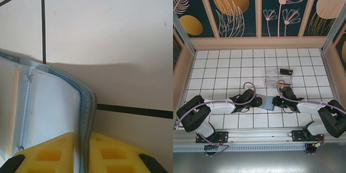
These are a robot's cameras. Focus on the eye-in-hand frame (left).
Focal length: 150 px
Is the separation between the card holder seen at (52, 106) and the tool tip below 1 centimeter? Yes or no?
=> no
